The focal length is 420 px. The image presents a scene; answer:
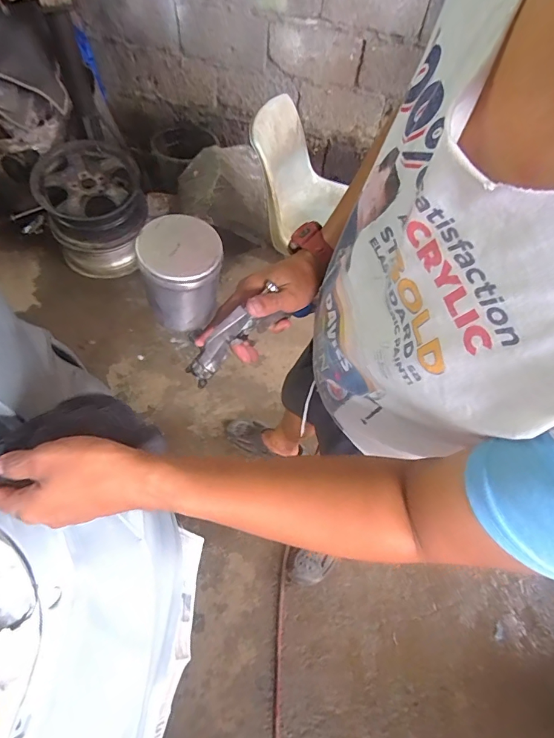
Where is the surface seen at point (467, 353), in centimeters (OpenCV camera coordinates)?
(11.5, -0.9, 25.1)

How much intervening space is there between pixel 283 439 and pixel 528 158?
1194 millimetres

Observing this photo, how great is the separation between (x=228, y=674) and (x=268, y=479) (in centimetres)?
110.0

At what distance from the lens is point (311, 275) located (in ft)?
1.633

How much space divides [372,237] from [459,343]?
137 mm

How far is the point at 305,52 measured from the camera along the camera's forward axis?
1811 mm

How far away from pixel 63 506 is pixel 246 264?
168.4 centimetres

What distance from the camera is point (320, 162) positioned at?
215.2cm

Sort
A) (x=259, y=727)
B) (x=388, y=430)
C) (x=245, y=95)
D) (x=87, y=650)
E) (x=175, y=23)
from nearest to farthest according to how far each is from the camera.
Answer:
1. (x=388, y=430)
2. (x=87, y=650)
3. (x=259, y=727)
4. (x=175, y=23)
5. (x=245, y=95)

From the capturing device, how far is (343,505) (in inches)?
13.00

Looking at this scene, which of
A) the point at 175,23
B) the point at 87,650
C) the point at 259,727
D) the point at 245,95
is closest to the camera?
the point at 87,650

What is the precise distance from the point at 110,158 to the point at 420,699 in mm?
2172

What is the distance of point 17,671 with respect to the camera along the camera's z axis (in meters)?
0.490

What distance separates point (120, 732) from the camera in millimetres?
572

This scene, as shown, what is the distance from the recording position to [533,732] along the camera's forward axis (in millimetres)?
1113

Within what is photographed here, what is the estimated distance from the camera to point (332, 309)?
44.7 centimetres

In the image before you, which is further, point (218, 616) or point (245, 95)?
point (245, 95)

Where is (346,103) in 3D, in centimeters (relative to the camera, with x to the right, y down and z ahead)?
(32.2, -123.5, 193.5)

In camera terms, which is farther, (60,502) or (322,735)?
(322,735)

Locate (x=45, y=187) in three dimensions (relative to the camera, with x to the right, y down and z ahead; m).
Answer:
(-0.917, -0.721, 1.650)

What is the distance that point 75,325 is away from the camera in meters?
1.733

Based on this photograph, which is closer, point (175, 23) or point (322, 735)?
point (322, 735)

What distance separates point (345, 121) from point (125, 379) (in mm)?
1582
